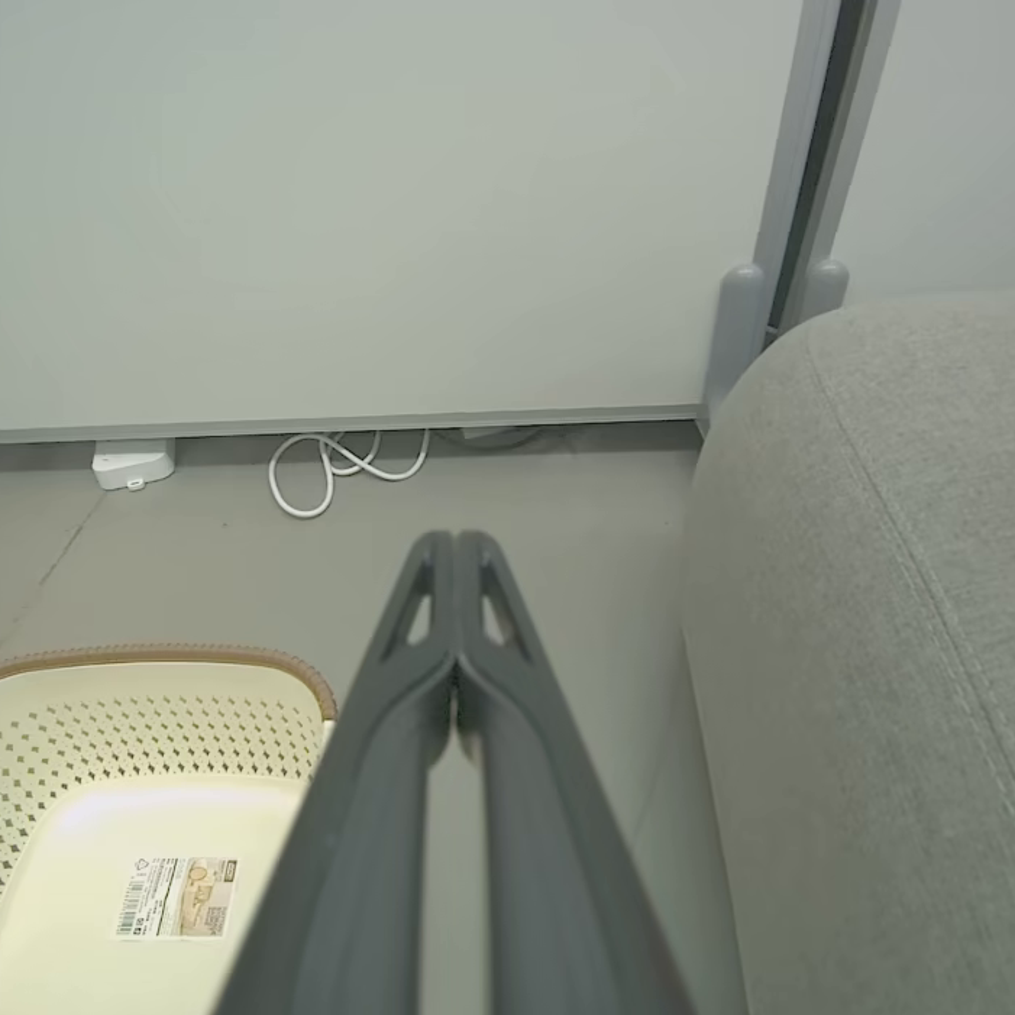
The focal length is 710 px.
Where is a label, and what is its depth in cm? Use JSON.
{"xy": [178, 892], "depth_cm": 51.3}
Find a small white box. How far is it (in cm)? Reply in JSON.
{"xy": [133, 465], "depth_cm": 87.5}
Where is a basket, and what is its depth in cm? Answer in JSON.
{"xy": [42, 907], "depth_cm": 51.0}
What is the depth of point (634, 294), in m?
0.704
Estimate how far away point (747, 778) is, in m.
0.355
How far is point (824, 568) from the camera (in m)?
0.309
